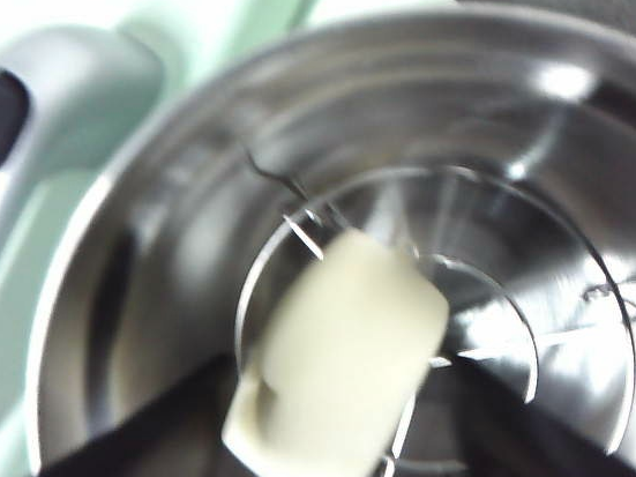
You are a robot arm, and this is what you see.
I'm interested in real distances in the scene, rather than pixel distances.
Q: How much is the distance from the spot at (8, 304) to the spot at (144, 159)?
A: 77 mm
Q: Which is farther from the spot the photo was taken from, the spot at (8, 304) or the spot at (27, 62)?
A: The spot at (8, 304)
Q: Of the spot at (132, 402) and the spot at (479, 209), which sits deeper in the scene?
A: The spot at (479, 209)
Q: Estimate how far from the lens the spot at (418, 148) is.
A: 146 mm
